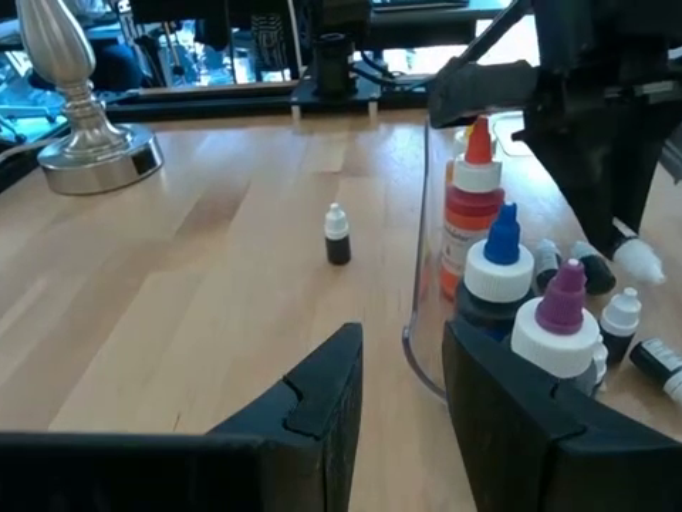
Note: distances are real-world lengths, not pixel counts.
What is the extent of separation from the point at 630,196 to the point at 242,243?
28.9 centimetres

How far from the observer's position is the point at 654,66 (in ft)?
0.762

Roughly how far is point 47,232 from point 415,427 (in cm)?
39.6

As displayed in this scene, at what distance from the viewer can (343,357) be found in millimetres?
84

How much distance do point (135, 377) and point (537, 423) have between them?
27.9 cm

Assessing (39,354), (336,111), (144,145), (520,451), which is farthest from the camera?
(336,111)

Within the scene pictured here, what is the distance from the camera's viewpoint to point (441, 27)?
911 mm

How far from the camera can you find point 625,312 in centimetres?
24.0

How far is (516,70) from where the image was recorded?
22.6cm

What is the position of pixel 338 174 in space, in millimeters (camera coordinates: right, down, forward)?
(-2, -88, 499)

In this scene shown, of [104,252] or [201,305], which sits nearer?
[201,305]

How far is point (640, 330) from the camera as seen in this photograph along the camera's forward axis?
285 mm

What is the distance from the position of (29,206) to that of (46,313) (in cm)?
21.0

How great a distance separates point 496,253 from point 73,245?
382 millimetres

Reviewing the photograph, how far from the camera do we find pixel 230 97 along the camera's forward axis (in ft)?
2.327

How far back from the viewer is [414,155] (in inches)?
20.60

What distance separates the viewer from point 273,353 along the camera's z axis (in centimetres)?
29.4

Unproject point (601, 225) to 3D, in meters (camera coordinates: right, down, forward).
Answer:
(0.146, -0.017, 0.255)

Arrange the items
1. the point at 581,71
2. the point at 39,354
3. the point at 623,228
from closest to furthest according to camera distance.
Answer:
the point at 581,71 < the point at 623,228 < the point at 39,354

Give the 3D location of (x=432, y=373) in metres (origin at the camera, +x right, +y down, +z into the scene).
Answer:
(0.054, 0.070, 0.271)

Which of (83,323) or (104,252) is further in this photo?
(104,252)

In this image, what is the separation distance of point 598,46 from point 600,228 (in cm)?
9.5

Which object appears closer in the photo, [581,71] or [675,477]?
[675,477]
